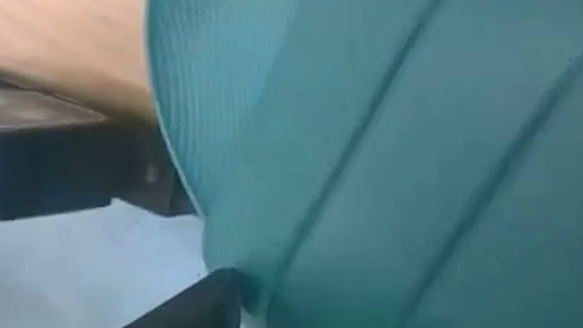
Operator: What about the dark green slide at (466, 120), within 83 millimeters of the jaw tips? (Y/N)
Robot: Y
